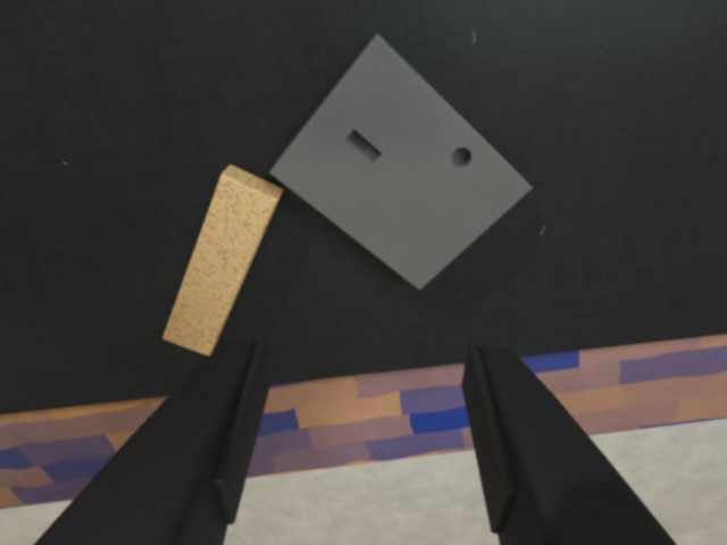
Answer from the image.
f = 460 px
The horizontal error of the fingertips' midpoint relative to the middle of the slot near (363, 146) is 24 millimetres.
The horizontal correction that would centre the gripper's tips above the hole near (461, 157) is 37 millimetres.
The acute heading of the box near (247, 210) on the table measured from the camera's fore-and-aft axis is 25°.
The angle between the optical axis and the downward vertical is 30°.
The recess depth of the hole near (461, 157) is 5 millimetres.
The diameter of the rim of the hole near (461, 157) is 7 millimetres.
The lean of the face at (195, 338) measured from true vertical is 90°.
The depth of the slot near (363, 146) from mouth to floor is 4 millimetres.
